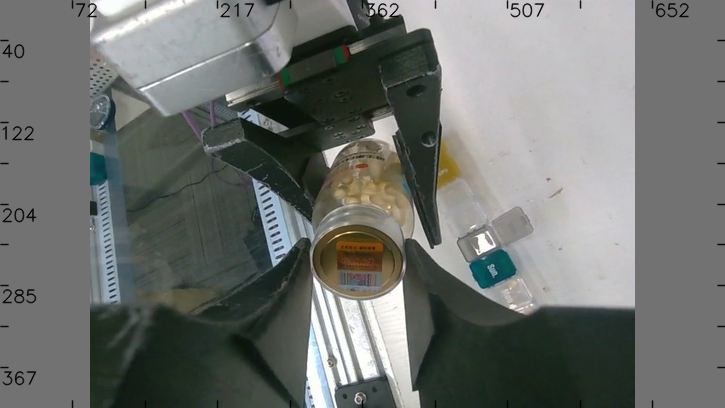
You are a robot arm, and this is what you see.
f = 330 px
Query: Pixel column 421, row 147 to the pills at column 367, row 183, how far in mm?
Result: Roughly 31 mm in a straight line.
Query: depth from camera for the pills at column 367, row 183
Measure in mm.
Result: I'd say 157 mm.
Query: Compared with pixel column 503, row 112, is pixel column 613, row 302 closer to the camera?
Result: Yes
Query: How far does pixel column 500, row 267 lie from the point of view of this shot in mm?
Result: Pixel column 500, row 267 sits about 327 mm away.
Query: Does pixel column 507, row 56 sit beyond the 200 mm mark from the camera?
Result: Yes
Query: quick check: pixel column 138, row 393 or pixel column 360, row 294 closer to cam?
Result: Pixel column 138, row 393 is closest.
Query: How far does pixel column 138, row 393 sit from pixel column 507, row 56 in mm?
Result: Roughly 436 mm.
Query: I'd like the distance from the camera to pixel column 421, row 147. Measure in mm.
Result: 155 mm.
